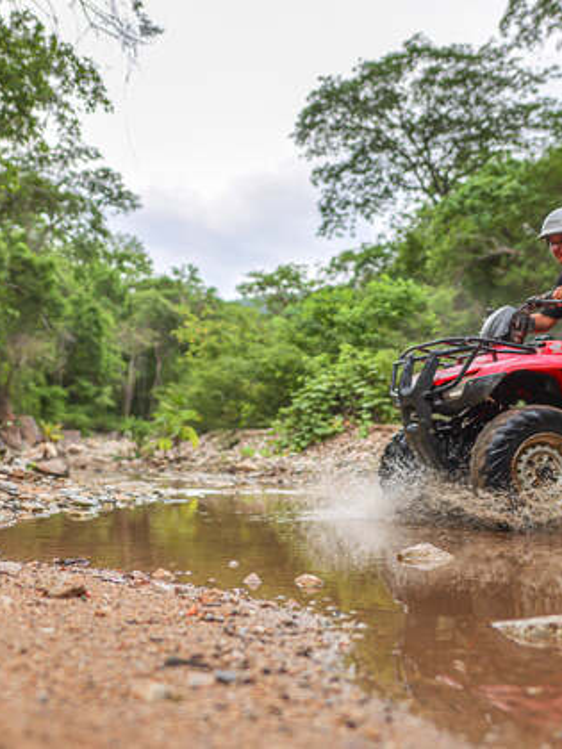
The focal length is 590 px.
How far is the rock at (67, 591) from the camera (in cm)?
194.7
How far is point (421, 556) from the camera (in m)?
2.75
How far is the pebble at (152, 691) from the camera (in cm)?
114.8
